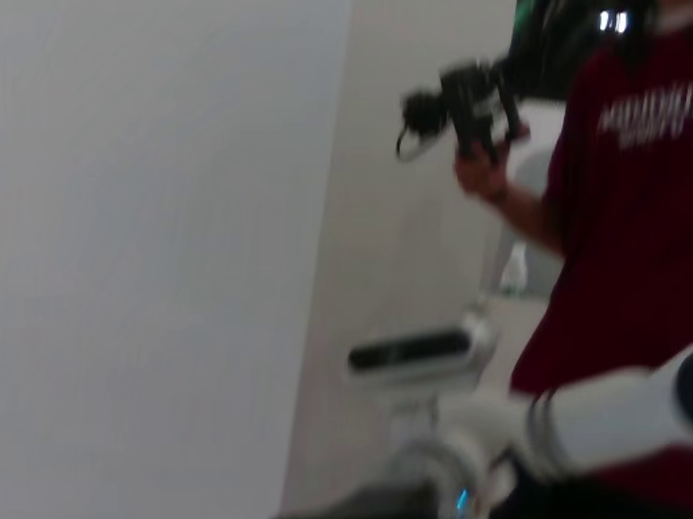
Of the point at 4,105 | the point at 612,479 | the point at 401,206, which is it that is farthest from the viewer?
the point at 401,206

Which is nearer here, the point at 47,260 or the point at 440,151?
the point at 47,260

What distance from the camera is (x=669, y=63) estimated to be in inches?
41.47

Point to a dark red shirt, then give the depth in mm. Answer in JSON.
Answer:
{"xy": [649, 225], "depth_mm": 1033}

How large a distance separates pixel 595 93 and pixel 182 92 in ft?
1.891

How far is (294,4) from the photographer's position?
0.884 meters

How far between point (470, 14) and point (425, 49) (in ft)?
0.474

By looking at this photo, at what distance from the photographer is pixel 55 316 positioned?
833 mm

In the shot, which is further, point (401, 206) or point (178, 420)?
point (401, 206)

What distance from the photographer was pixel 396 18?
206.8cm

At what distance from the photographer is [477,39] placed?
6.860 feet

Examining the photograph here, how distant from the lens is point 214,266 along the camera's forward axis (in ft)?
2.834

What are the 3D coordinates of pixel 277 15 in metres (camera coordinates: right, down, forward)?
(-0.074, -0.263, 0.880)

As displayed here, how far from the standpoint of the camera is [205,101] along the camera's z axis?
0.865 meters

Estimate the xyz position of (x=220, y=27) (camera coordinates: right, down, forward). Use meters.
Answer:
(-0.134, -0.247, 0.868)

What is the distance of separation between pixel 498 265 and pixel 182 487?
1742mm

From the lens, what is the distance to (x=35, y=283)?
83.0cm

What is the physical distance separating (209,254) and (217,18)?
0.252 m
